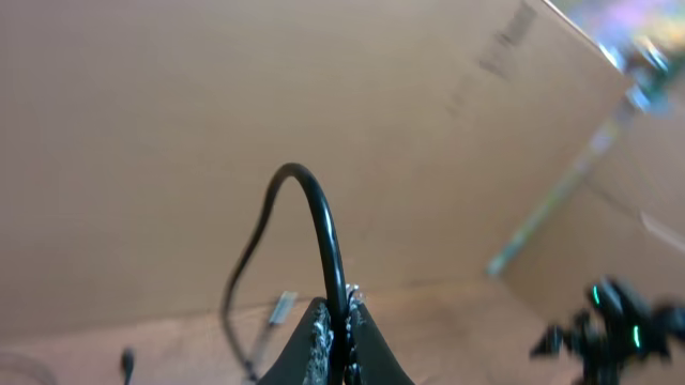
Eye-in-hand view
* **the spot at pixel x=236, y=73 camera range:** 0.47 meters.
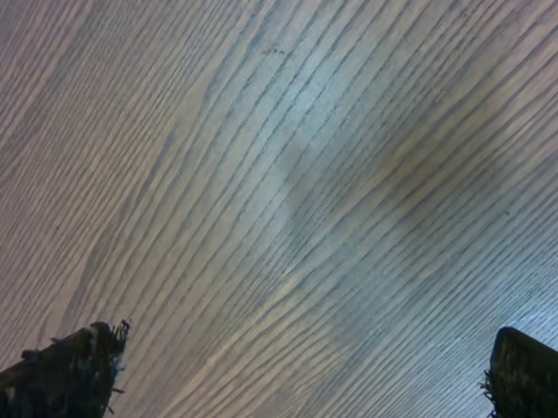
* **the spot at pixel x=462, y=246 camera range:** 0.23 meters.
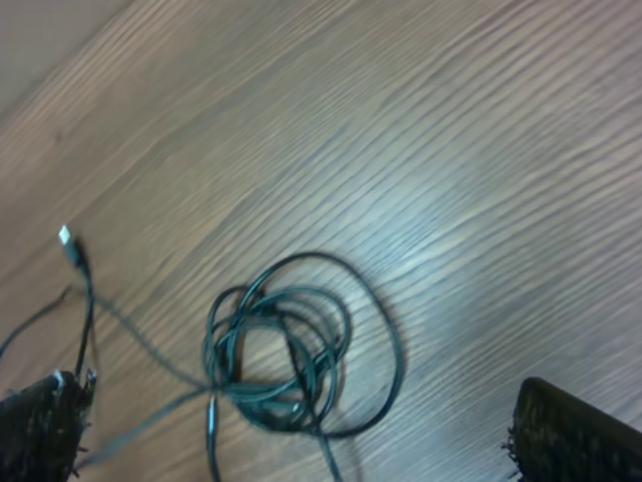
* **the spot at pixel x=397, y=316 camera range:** 0.34 meters.
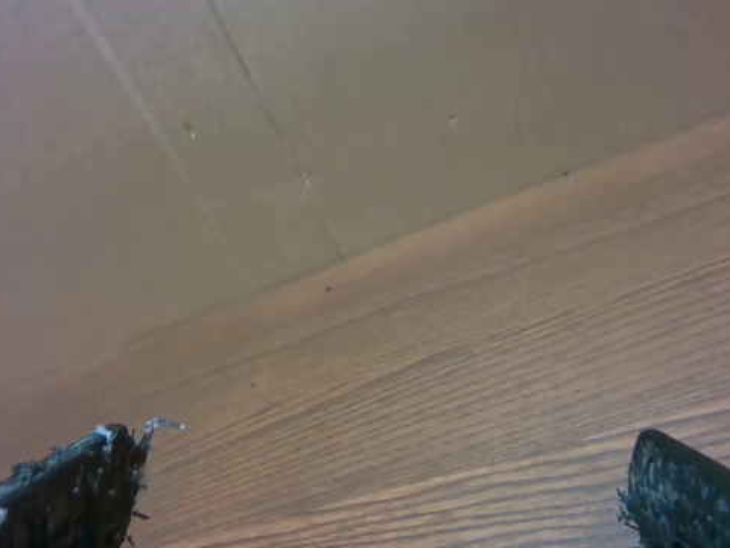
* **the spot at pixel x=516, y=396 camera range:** 0.33 meters.
